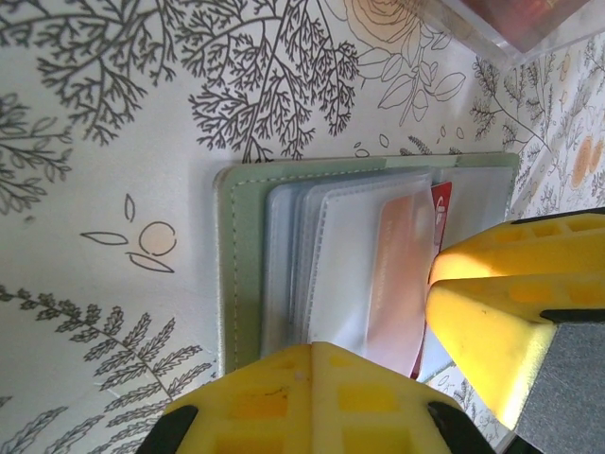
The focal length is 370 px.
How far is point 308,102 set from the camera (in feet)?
0.294

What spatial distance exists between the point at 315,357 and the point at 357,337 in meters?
0.036

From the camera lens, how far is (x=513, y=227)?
14.0cm

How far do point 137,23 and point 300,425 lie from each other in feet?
0.234

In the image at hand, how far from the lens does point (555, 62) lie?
18.9cm

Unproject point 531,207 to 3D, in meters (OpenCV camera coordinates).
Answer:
(0.138, -0.012, 0.223)

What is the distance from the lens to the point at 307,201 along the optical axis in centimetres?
8.6

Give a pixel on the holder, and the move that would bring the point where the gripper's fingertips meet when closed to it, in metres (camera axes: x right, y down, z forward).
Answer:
(510, 23), offset (0.065, -0.101, 0.025)

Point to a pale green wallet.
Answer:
[241, 274]

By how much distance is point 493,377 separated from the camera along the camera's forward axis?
0.323 ft

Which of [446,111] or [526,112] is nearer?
[446,111]

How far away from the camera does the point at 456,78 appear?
0.130 metres

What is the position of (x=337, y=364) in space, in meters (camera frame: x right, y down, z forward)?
(0.007, 0.029, 0.079)

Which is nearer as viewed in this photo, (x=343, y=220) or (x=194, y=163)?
(x=194, y=163)

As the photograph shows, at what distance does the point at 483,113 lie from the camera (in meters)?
0.151

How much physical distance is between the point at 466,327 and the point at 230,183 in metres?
0.078

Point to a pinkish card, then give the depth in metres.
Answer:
(397, 274), 0.122 metres

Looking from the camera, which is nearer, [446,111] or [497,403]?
[497,403]

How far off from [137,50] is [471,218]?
14.4cm

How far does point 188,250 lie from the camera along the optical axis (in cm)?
7.8
